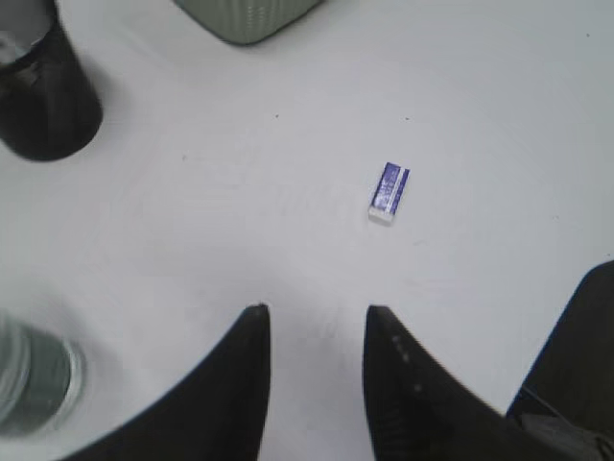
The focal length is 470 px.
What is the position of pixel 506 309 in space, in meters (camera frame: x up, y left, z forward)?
(-0.071, -0.146, 0.348)

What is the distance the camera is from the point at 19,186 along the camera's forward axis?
356mm

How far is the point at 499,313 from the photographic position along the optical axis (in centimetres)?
34.6

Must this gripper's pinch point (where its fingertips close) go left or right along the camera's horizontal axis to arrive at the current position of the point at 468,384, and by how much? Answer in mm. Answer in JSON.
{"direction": "right", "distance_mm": 108}

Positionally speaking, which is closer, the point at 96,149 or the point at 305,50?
the point at 96,149

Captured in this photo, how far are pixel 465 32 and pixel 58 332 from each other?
42.7cm

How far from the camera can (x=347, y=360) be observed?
325mm

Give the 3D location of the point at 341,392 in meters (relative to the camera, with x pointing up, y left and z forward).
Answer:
(-0.119, -0.023, 0.316)

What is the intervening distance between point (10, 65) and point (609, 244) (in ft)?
1.448

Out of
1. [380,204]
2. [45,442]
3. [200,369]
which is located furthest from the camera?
[380,204]

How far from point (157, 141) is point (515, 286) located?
29.9cm

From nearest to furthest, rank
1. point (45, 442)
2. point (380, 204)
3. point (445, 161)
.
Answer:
point (45, 442) → point (380, 204) → point (445, 161)

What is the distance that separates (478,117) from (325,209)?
0.164 metres

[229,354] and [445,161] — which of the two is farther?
[445,161]

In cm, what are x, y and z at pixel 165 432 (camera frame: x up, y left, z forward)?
(-3.1, 2.0, 6.7)

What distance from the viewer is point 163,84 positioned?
0.402 meters

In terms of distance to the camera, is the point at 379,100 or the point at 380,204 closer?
the point at 380,204

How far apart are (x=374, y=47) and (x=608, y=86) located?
22.0 centimetres

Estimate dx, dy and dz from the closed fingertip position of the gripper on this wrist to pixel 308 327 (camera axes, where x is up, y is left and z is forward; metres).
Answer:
(-0.045, 0.002, 0.211)

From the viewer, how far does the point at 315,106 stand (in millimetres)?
406

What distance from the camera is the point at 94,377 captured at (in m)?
0.308

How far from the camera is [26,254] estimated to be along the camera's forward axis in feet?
1.102

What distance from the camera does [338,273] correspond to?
348 mm

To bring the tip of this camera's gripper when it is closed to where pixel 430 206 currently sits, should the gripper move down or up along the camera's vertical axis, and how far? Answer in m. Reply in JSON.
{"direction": "up", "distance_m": 0.041}

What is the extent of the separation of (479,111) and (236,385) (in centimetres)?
39.2

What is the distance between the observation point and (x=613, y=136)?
0.418 metres

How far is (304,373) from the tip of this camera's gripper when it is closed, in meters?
0.212
